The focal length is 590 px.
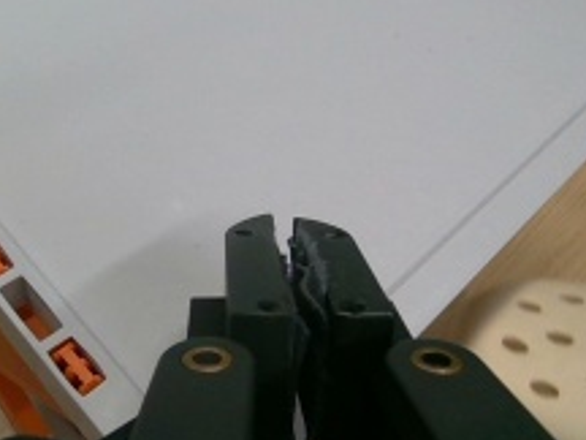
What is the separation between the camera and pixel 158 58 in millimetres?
142

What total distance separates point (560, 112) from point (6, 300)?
148 millimetres

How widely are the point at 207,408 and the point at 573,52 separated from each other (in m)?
0.170

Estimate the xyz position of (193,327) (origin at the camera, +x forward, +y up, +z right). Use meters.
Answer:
(0.084, -0.016, -0.014)

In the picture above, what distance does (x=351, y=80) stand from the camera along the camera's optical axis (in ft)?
0.510

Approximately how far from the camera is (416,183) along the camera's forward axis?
141 millimetres

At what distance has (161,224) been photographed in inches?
4.58

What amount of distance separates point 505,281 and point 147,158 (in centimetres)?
28.5

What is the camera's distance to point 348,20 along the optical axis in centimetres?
16.9

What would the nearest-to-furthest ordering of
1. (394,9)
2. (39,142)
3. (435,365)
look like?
(435,365) < (39,142) < (394,9)

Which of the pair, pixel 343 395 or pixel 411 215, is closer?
pixel 343 395

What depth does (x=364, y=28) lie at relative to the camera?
169 millimetres

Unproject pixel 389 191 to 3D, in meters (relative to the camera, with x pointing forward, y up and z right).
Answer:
(0.138, 0.006, 0.021)

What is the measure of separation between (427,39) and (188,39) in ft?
0.224

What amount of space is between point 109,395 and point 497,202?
98mm

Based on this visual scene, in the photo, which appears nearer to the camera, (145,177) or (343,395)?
(343,395)

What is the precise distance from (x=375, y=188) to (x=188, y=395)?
0.272 ft

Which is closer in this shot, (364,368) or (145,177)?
(364,368)

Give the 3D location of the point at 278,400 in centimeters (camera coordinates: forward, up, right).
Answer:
(7.8, -2.4, -0.2)

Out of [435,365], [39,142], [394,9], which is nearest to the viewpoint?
[435,365]

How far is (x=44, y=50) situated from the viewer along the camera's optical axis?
0.435 ft

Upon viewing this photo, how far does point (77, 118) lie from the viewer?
4.91 inches

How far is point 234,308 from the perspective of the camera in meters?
0.077
